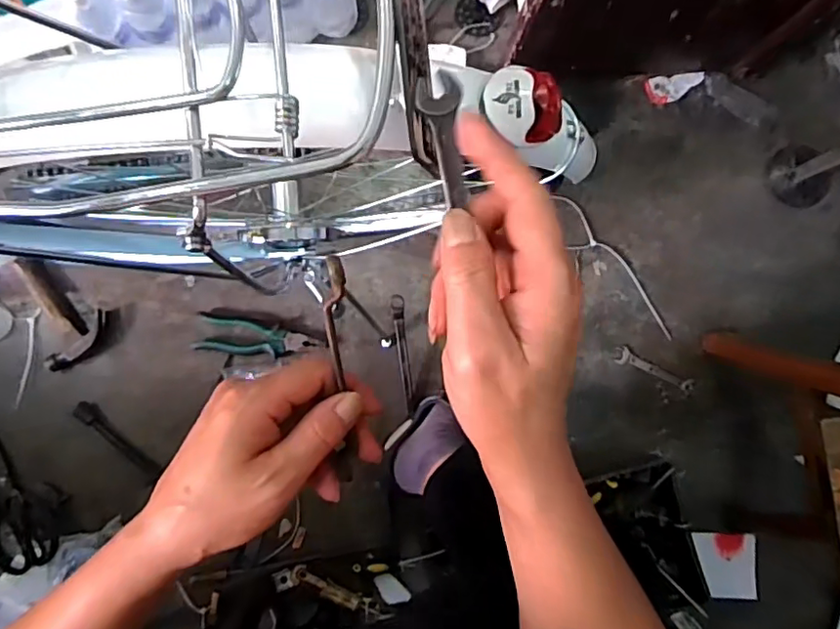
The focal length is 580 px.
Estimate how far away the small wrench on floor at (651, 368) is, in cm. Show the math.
Edges: (613, 350), (692, 389)
Real span across the line of sight ≈ 14.3 cm
Apparent span = √((692 − 613)² + (389 − 350)²) = 88 px
Distance from the camera = focal length × real span / apparent span = 580 × 14.3 / 88 = 94.2 cm
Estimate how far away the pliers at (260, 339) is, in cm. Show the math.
Edges: (192, 346), (323, 342)
Real span across the line of sight ≈ 19.8 cm
Apparent span = √((323 − 192)² + (346 − 342)²) = 131 px
Distance from the camera = focal length × real span / apparent span = 580 × 19.8 / 131 = 87.7 cm
